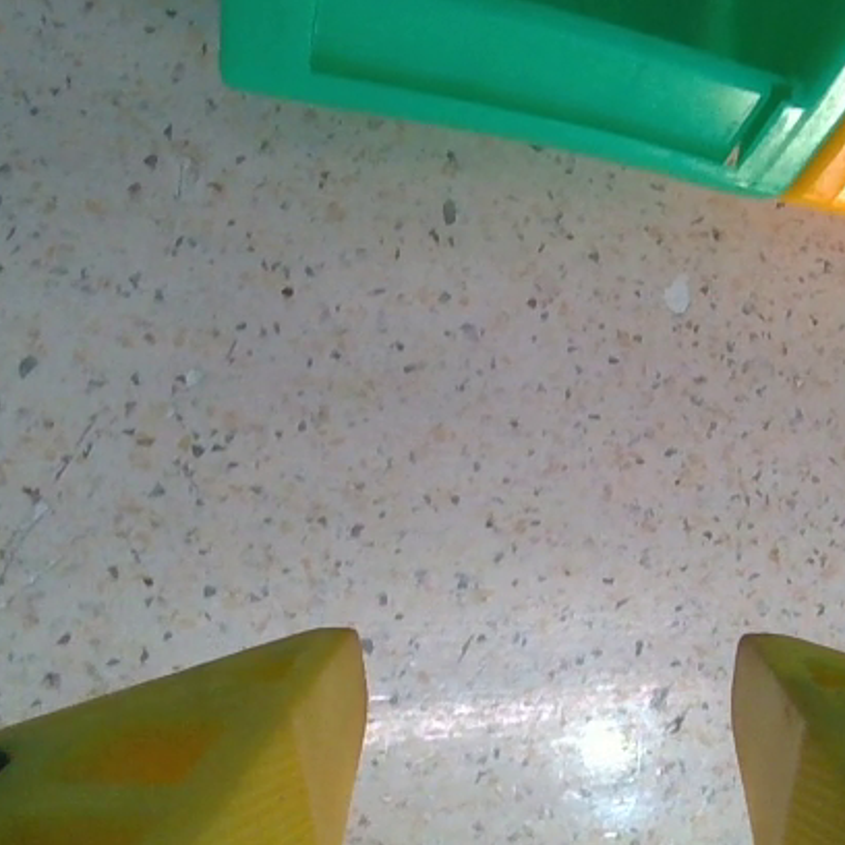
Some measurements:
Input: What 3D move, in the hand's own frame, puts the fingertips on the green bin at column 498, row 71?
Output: 10 millimeters to the left, 56 millimeters up and 94 millimeters forward
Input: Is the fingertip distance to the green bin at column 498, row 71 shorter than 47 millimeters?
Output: No
